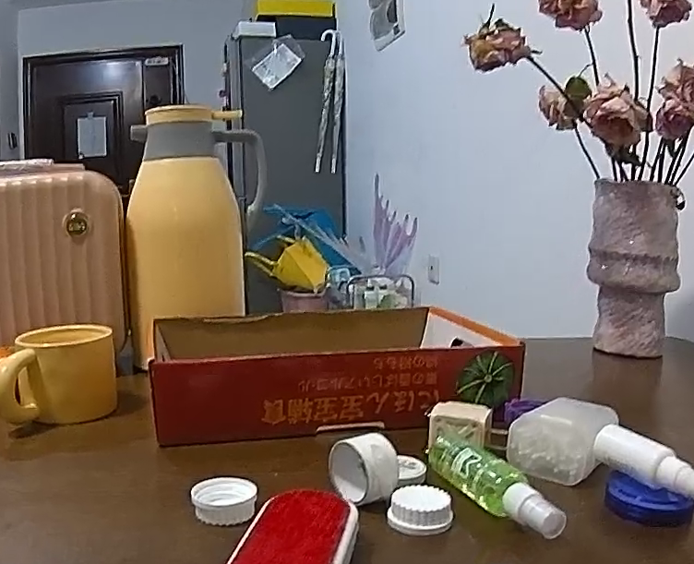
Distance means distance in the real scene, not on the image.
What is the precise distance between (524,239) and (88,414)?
132.5cm

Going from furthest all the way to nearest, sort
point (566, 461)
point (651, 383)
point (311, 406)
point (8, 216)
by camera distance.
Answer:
point (651, 383)
point (8, 216)
point (311, 406)
point (566, 461)

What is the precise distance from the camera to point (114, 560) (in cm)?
34.7

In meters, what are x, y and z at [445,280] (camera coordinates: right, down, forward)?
(0.317, -0.011, 2.219)

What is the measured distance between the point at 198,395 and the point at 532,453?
262 millimetres

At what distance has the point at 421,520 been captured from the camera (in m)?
0.39

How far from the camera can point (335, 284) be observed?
2.67m

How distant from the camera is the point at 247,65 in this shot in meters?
3.29

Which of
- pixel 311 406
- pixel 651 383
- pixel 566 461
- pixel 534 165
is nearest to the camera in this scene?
pixel 566 461

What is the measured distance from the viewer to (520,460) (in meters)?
0.49

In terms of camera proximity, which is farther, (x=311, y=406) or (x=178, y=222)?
(x=178, y=222)

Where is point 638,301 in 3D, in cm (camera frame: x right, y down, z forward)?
(40.4, 1.3, 89.9)

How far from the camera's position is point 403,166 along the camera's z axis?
260.4 centimetres

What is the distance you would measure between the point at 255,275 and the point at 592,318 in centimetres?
224.3

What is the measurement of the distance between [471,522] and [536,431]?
0.336 feet

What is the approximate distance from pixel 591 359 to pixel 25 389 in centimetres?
69.7

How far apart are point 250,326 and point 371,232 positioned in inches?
89.30

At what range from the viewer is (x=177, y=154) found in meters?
0.78

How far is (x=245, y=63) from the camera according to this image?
3.29 meters

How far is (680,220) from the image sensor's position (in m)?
1.09

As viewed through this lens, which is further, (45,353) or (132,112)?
(132,112)

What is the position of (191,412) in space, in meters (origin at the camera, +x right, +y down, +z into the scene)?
(-0.123, 0.103, 0.532)

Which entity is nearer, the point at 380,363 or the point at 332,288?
the point at 380,363
